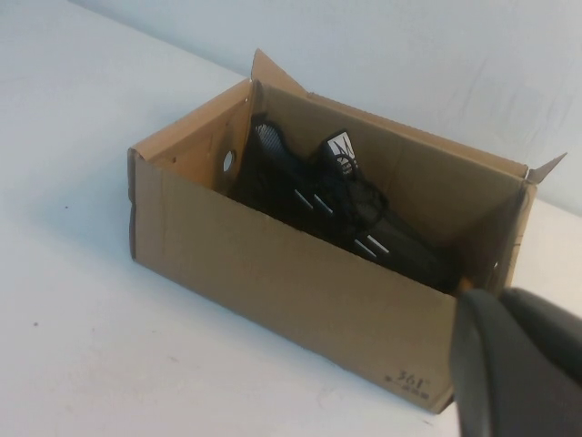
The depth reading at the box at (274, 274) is 44.5 centimeters.
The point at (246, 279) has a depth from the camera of 46.8 centimeters.
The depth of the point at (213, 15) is 83.6 centimeters.
